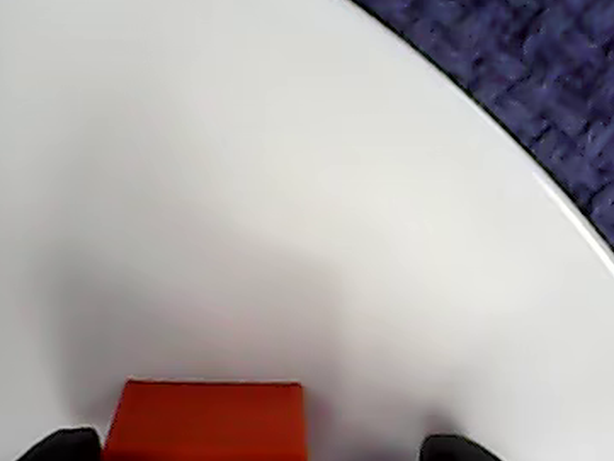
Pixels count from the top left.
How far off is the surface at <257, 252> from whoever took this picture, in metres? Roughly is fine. 0.11 m
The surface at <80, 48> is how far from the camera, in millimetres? 103 mm
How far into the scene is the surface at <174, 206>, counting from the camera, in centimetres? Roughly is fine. 11 cm
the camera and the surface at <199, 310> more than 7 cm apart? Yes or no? yes
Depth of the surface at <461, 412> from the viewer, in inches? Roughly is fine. 4 in
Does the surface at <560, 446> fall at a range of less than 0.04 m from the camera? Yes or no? no
